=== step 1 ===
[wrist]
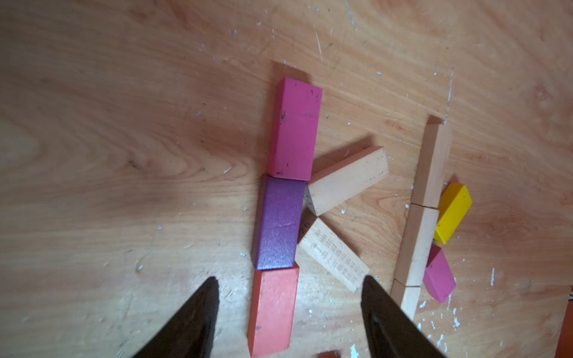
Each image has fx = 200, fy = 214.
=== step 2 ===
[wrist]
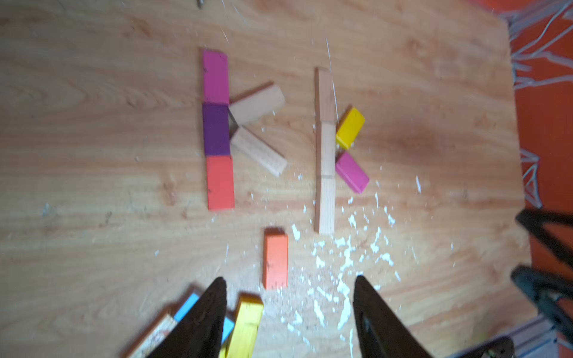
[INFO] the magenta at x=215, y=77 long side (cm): 6
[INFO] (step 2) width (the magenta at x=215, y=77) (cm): 3
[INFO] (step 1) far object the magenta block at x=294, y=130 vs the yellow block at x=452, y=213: yellow block
